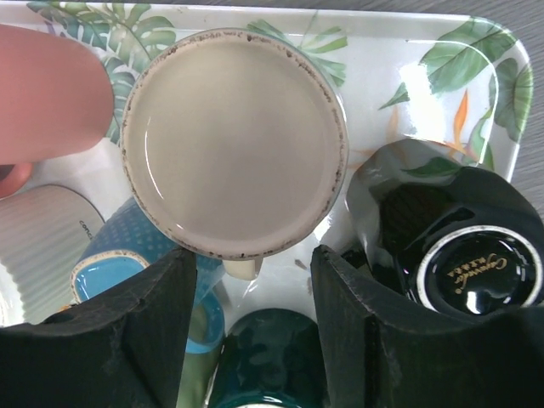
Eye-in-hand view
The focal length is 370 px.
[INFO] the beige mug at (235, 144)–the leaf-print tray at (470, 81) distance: 18.2 centimetres
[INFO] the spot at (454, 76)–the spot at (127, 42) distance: 21.2 centimetres
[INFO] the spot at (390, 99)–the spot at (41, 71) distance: 20.6 centimetres
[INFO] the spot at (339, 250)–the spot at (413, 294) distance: 11.6 centimetres
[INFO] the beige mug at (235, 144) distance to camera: 11.8 centimetres
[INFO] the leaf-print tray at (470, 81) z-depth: 22.8 centimetres
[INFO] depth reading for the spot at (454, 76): 22.8 centimetres
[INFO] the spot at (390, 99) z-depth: 23.6 centimetres
